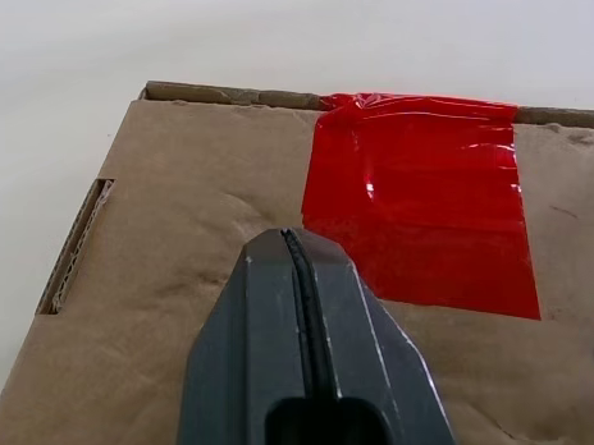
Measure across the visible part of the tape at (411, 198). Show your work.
Actual size ≈ 4.6 cm
Opposite edges: (306, 187), (524, 211)
Apparent size = √((524 - 306)² + (211 - 187)²) = 219 px
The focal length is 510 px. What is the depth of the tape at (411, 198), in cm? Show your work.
Depth = focal length × actual size / apparent size = 510 × 4.6 / 219 = 10.7 cm
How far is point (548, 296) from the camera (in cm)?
9.4
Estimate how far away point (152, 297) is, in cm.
10.0
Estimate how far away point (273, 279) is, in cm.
7.1
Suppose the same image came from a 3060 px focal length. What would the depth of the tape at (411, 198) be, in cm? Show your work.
Depth = focal length × actual size / apparent size = 3060 × 4.6 / 219 = 64.3 cm
